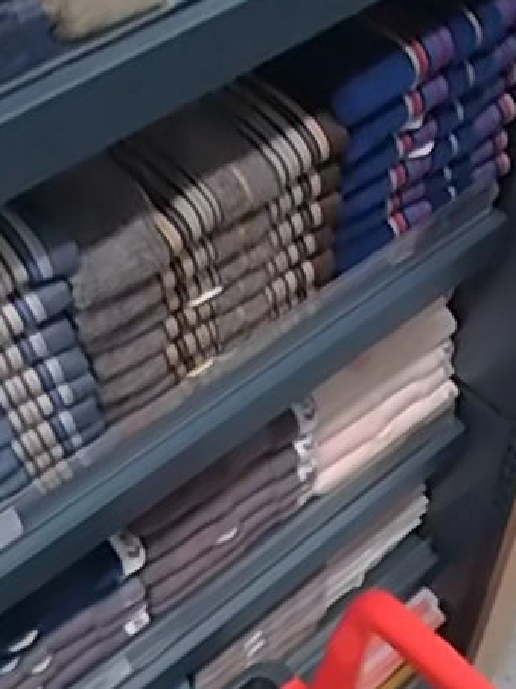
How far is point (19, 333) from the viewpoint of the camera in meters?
0.509

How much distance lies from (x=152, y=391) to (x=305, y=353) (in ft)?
0.562

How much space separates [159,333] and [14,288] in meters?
0.121

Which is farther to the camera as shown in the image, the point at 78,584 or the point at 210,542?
the point at 210,542

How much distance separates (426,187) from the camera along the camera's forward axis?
0.699 m

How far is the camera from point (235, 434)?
2.475 feet

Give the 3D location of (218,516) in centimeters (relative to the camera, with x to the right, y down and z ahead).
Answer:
(-3.4, 14.8, 81.4)

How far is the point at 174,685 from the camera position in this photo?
37.15 inches

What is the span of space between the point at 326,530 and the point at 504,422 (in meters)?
0.217

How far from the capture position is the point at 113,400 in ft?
1.958

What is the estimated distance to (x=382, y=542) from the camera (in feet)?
3.924

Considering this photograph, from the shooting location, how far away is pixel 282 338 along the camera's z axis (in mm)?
706

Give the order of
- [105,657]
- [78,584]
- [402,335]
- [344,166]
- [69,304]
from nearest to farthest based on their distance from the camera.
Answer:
[69,304] → [344,166] → [78,584] → [105,657] → [402,335]

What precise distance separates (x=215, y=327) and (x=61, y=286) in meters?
0.140

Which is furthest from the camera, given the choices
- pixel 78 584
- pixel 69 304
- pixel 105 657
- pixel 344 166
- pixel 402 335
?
pixel 402 335

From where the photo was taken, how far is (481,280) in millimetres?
865

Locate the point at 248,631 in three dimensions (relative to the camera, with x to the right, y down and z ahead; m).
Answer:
(-0.010, 0.301, 0.983)

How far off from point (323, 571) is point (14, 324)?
0.626m

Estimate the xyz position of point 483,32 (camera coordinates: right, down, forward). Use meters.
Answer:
(0.144, -0.198, 0.629)

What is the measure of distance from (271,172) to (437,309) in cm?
39.5

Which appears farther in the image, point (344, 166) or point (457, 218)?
point (457, 218)

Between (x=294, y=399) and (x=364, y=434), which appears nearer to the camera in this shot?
(x=294, y=399)

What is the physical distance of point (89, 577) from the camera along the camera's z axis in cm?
73.5
